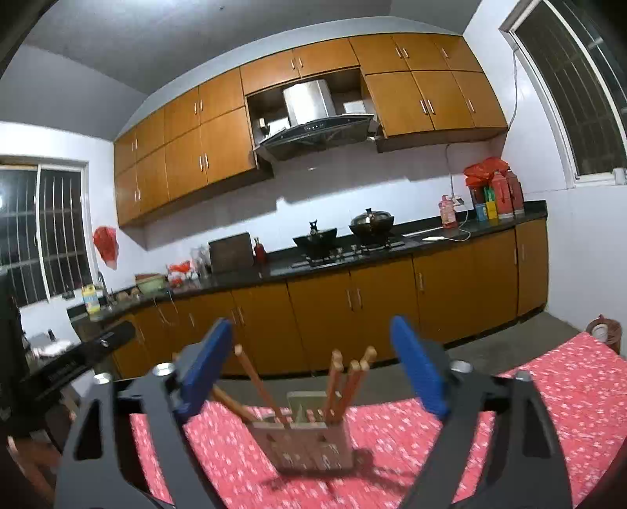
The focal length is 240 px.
What's the distance to the pale perforated utensil holder near (309,444) from the camera position in m?
0.24 m
Compute the norm of the vector from the pale perforated utensil holder near (309,444) to the kitchen counter near (413,245). (Unit: m)
1.26 m
depth of the kitchen counter near (413,245)
(Unit: m)
1.32 m
What's the depth of the spot at pixel (312,315) in this frame in m?
1.44 m
Is the spot at pixel (303,352) nearer the camera than the spot at pixel (134,256) is?
yes
